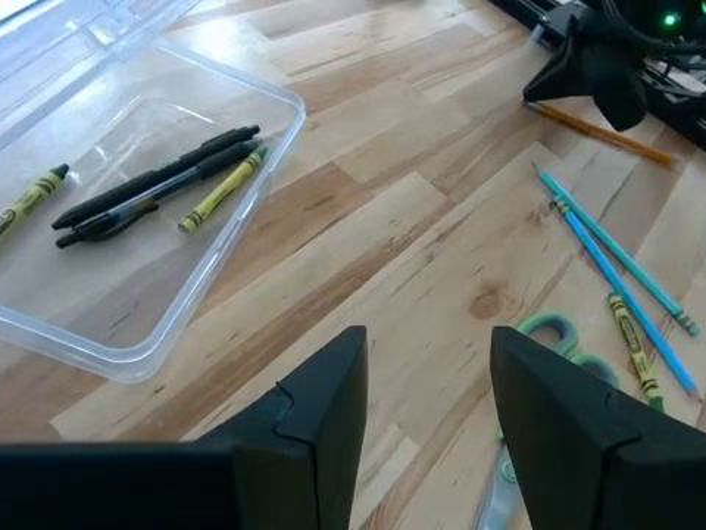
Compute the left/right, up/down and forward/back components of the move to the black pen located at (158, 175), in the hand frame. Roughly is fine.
Left by 0.15 m; up by 0.01 m; forward by 0.19 m
